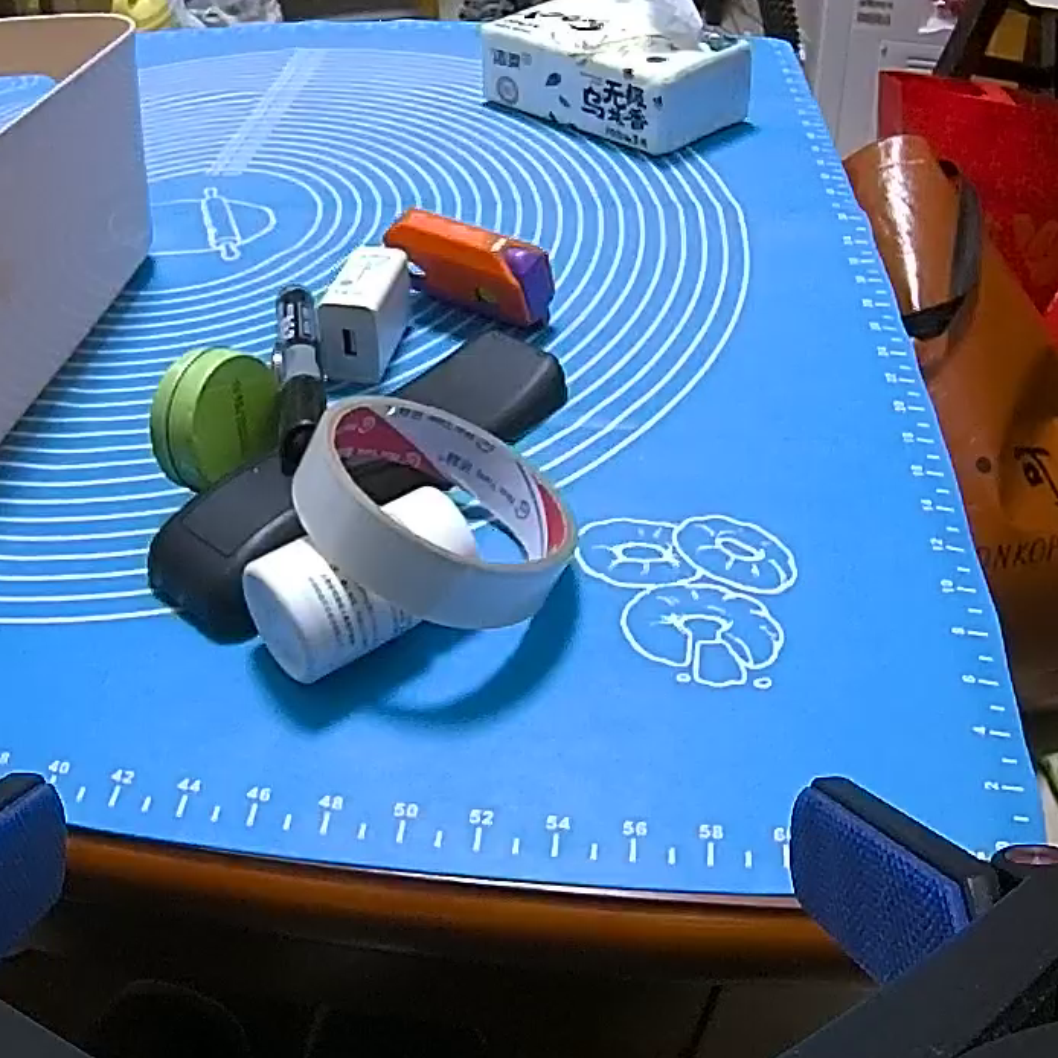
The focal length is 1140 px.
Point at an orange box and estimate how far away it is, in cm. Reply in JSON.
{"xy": [468, 264], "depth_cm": 44.0}
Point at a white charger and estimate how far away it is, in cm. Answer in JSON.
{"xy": [362, 333], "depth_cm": 42.1}
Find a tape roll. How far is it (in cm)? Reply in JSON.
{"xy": [438, 531], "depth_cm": 31.6}
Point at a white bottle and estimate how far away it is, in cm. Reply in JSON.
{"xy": [331, 607], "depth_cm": 30.2}
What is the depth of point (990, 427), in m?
0.750
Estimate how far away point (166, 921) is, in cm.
28.8
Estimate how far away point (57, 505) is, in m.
0.386
